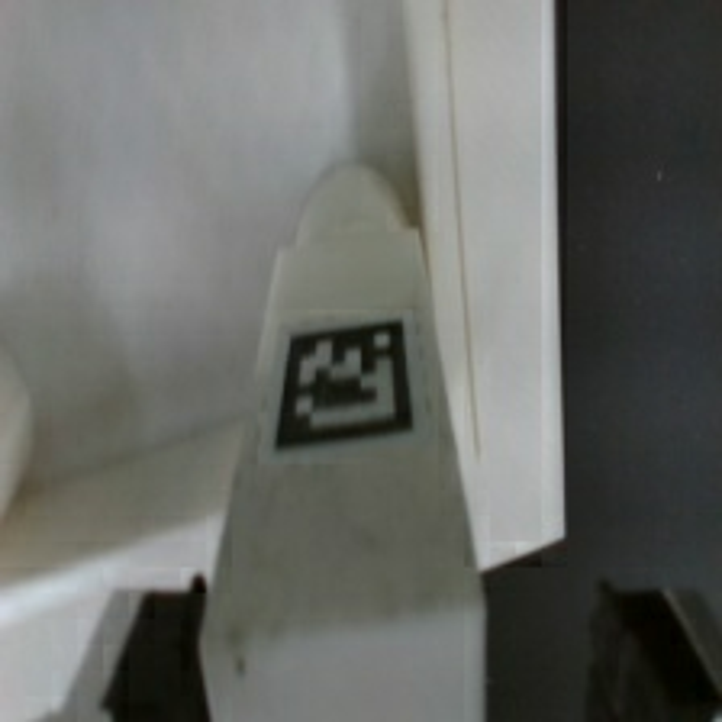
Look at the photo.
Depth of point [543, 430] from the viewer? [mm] ~128 millimetres
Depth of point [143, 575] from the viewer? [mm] ~137 millimetres
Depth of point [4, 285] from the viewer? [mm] ~143 millimetres
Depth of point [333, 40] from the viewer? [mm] ~130 millimetres
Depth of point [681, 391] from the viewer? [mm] ~160 millimetres
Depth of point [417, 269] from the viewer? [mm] ~104 millimetres
